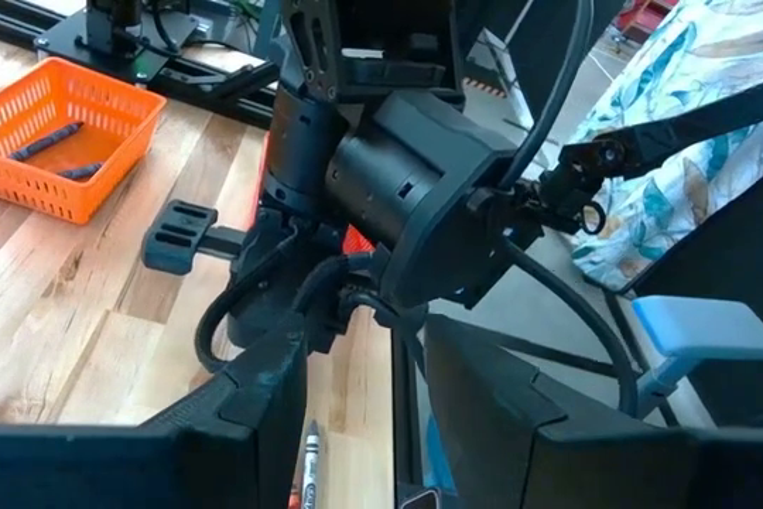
How far do you have to raise or lower the gripper, in its own frame, to point straight at the grey-blue crayon at 69,129?

About 2.3 cm up.

Would the gripper have to move left or right to meet the grey-blue crayon at 69,129?

From what I can see, left.

if the hand moves 16 cm straight ahead, does it still fall short of the grey-blue crayon at 69,129
(Y/N)

Y

